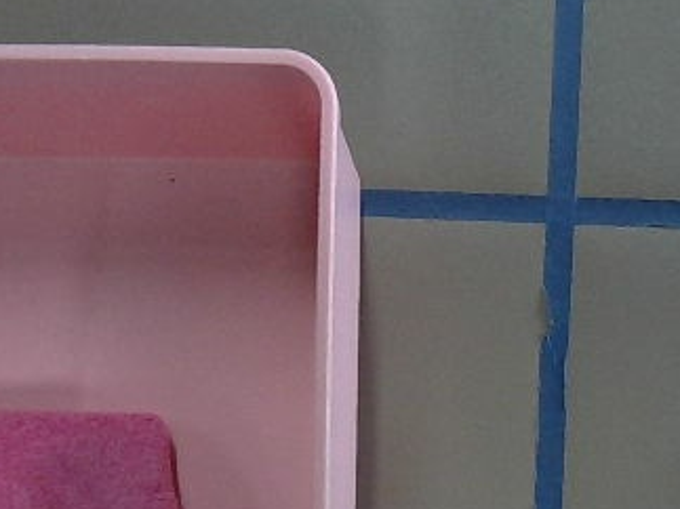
**Question:** Can you measure the surface at (403, 76) to the surface at (430, 375)?
**Answer:** About 110 mm.

**Question:** At what distance from the camera does the surface at (102, 474) appear?
**Answer:** About 343 mm.

**Question:** What's the distance to the surface at (150, 453) from the camera position?
**Answer:** About 346 mm.

**Question:** Measure the surface at (165, 112) to the surface at (483, 505), straight line.
**Answer:** About 173 mm.

**Question:** Range to the surface at (165, 112)?
**Answer:** About 315 mm.

**Question:** Guess how far the surface at (430, 375) is from the lens.
**Answer:** About 351 mm.

**Question:** How far is the surface at (36, 125) from the surface at (150, 453)?
**Answer:** About 117 mm.

**Question:** Guess how far the surface at (36, 125) is from the lens.
**Answer:** About 337 mm.

